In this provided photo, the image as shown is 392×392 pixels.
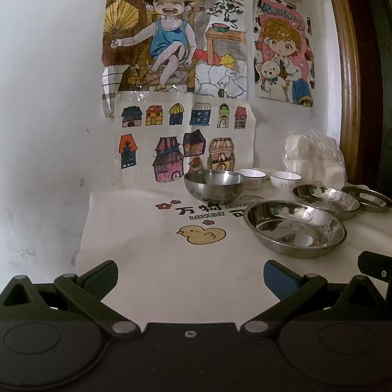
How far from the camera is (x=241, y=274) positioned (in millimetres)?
247

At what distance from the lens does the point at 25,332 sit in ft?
0.137

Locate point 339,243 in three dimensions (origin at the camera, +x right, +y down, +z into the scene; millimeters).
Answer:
(190, 60, 249)

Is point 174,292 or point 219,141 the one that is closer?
point 174,292

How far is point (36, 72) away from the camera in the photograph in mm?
360

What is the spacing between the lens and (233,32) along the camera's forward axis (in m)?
0.490

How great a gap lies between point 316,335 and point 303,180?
0.598m

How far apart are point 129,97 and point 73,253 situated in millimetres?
418

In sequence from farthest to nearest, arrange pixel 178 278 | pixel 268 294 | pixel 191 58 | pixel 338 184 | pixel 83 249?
pixel 338 184, pixel 191 58, pixel 83 249, pixel 178 278, pixel 268 294

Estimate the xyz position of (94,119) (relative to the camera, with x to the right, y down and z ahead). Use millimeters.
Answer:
(-226, -174, 452)

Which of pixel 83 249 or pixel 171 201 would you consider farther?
pixel 171 201

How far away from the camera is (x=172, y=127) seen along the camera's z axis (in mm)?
524

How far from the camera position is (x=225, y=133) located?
0.578 metres

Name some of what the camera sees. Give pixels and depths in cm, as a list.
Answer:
- cloth (143, 241): 31.1 cm
- deep steel bowl (214, 186): 40.1 cm

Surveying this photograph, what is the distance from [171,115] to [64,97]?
259mm

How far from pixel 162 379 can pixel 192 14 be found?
64.5 cm

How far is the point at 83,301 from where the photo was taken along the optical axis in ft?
0.222

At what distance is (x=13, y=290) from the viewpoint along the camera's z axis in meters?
0.063
